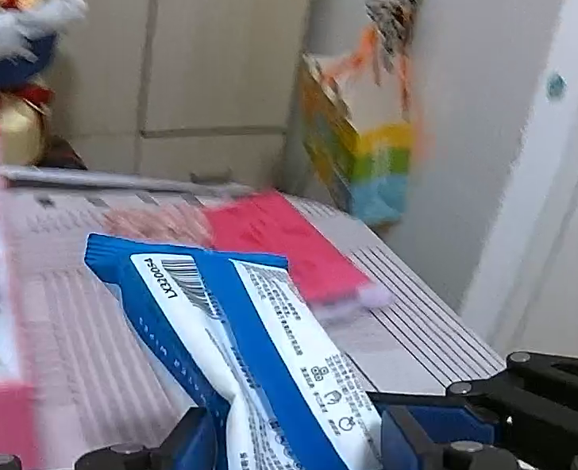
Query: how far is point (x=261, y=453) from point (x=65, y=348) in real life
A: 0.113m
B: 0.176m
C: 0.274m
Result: C
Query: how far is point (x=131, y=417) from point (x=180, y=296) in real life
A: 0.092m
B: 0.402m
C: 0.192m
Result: C
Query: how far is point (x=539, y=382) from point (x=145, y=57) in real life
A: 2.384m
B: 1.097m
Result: B
